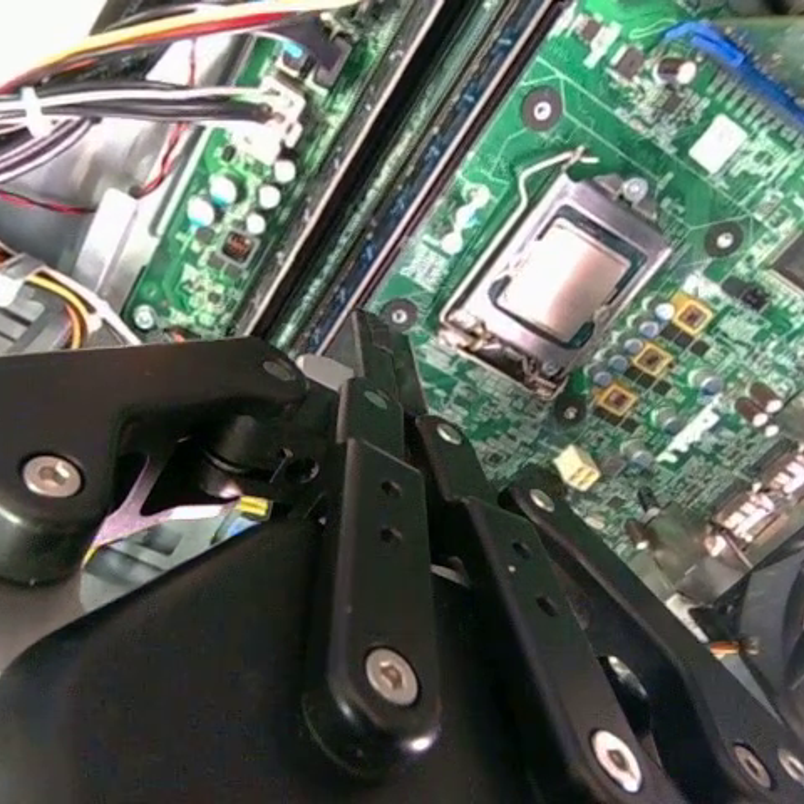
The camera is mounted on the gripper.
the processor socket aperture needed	7 centimeters
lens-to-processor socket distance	21 centimeters
